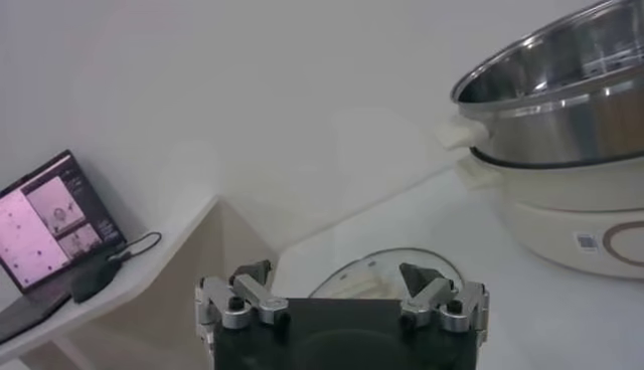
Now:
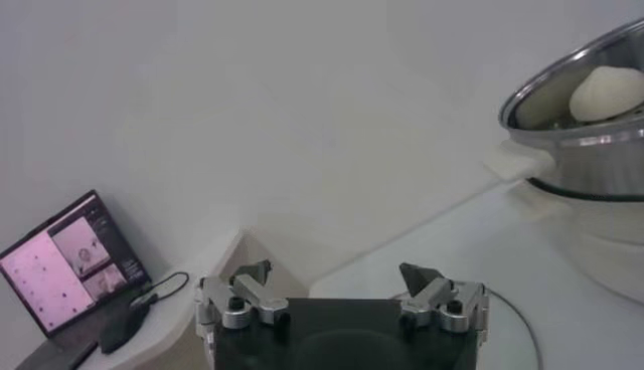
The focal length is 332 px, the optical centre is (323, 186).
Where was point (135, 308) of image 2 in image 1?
[107, 263]
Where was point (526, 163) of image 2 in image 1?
[465, 133]
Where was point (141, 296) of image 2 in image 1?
[115, 254]
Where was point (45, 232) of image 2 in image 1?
[19, 190]
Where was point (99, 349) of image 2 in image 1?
[71, 300]
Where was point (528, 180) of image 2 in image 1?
[471, 150]
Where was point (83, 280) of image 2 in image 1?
[58, 238]
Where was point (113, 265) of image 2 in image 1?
[88, 225]
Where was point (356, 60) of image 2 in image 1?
[331, 34]
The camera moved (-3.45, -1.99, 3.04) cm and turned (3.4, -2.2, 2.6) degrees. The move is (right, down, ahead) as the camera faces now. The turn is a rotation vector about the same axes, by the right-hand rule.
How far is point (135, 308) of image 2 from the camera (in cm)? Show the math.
Match in image 1: (107, 263)
Lens distortion: small
With the camera's turn undone = (107, 263) rotated by (-3.4, 2.2, -2.6) degrees = (125, 291)
Parallax in y = 291 − 308 = -17 px
Pixels from centre = 291 − 186 = 105 px
Depth = (focal length × move down − pixels from centre × move ahead) / parallax = (332 × (-1.99) − 105 × 3.04) / (-17) = (-660.68 − 319.2) / (-17) = -979.88 / (-17) = 57.6 cm
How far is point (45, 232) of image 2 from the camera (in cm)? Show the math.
Match in image 1: (19, 190)
Lens distortion: small
With the camera's turn undone = (19, 190) rotated by (-3.4, 2.2, -2.6) degrees = (42, 222)
Parallax in y = 222 − 232 = -10 px
Pixels from centre = 222 − 186 = 36 px
Depth = (focal length × move down − pixels from centre × move ahead) / parallax = (332 × (-1.99) − 36 × 3.04) / (-10) = (-660.68 − 109.44) / (-10) = -770.12 / (-10) = 77.0 cm
